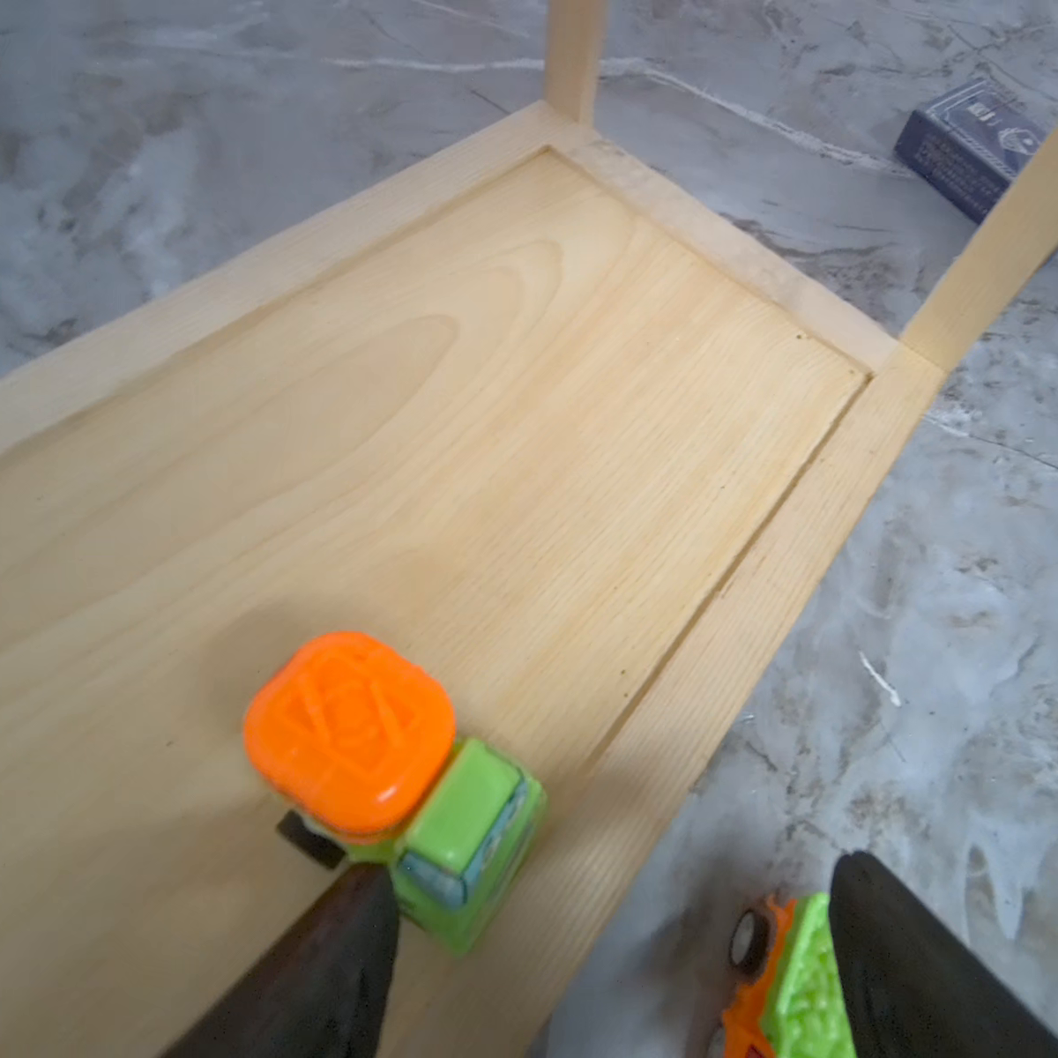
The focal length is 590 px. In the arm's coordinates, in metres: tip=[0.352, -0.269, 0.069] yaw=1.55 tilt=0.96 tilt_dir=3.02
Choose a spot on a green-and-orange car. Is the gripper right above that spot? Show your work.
Green-and-orange car: pixel (784, 979)
Spot straight below the gripper: (589, 886)
Offset right in the image ~ 0.039 m
Offset up in the image ~ -0.016 m
Image right, in the arm's axes = (cos(yaw), sin(yaw)) = (cos(1.55), sin(1.55)) = (0.021, 1.000)
Image up, in the arm's axes = (-sin(yaw), cos(yaw)) = (-1.000, 0.021)
Move = offset right * image right + offset up * image up = 0.039 * (0.021, 1.000) + (-0.016) * (-1.000, 0.021) = (0.017, 0.039) m
Goal = tip + move = (0.352, -0.269) + (0.017, 0.039) = (0.369, -0.230) m
Distance to move = sqrt(0.017**2 + 0.039**2) = 0.043 m
Lined up (within 0.02 m)? 0.043 >= 0.02, so no
